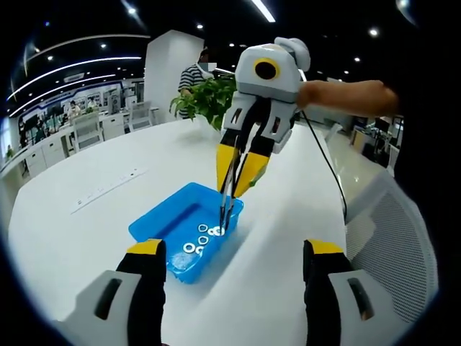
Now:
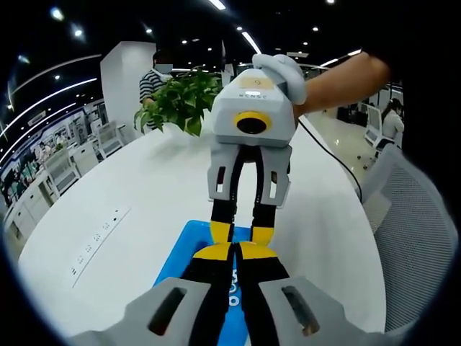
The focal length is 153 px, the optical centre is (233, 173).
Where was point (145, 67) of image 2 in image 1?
[190, 60]
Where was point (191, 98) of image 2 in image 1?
[222, 98]
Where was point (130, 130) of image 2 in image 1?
[161, 114]
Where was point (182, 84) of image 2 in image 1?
[218, 85]
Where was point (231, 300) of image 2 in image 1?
[199, 251]
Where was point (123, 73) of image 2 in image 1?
[168, 60]
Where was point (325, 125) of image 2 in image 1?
[349, 158]
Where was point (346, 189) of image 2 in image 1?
[335, 205]
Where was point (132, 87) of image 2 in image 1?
[173, 75]
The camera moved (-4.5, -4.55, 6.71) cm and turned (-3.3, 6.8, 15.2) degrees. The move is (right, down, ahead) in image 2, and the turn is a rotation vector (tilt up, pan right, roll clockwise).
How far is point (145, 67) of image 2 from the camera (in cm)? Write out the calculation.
Same point in image 1: (190, 60)
Lens distortion: too large to triangulate
Depth ≈ 225.4 cm
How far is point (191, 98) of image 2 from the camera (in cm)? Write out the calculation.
Same point in image 1: (222, 98)
Lens distortion: too large to triangulate
Depth ≈ 46.3 cm
